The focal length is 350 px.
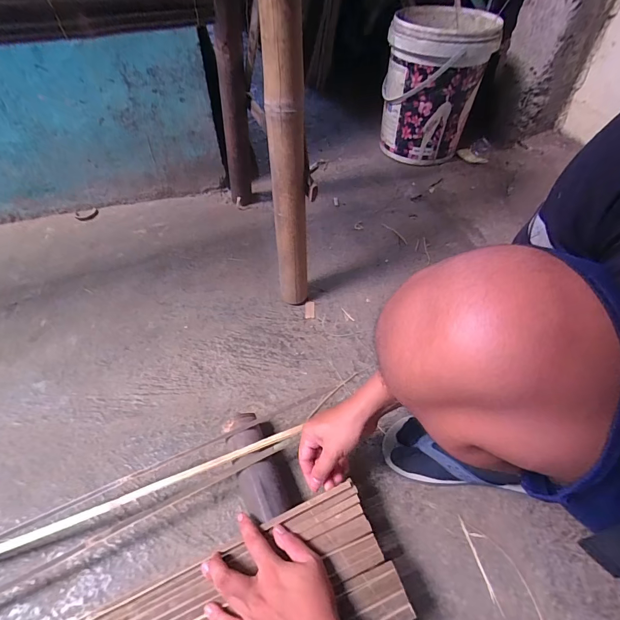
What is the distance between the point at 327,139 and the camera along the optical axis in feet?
4.29

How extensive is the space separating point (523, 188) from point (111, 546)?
134.3cm

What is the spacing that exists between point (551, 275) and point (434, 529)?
46.5cm

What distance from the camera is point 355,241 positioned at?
0.94 metres

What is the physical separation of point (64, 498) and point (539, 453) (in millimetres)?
653

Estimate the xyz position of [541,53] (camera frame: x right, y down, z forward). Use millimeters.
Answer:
(734, -813, 1100)

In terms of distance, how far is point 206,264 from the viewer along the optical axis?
0.87 metres

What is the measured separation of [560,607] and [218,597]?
444 millimetres

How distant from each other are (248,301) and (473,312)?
0.64 meters

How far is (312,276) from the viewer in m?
0.85

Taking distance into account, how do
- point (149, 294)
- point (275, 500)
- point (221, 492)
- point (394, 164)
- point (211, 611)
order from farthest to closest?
point (394, 164), point (149, 294), point (221, 492), point (275, 500), point (211, 611)

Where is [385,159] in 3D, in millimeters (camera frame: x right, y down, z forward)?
(269, -536, 1234)

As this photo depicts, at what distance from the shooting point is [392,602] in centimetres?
40.5

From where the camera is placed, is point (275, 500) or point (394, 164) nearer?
point (275, 500)

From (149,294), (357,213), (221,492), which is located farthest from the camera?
(357,213)

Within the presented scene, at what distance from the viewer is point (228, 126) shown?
84.0cm

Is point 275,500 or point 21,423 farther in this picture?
point 21,423

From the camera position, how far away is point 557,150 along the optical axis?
120.6 centimetres

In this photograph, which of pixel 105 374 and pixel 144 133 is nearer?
pixel 105 374

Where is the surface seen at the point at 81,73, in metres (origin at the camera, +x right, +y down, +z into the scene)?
(-0.487, -0.503, 0.737)

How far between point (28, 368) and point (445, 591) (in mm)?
816

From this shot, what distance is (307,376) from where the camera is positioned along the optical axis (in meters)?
0.68

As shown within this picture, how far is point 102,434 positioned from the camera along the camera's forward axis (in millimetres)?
608
